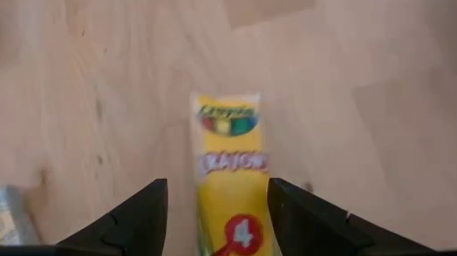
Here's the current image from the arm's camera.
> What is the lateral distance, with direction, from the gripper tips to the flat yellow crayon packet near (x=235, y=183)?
right by 0.007m
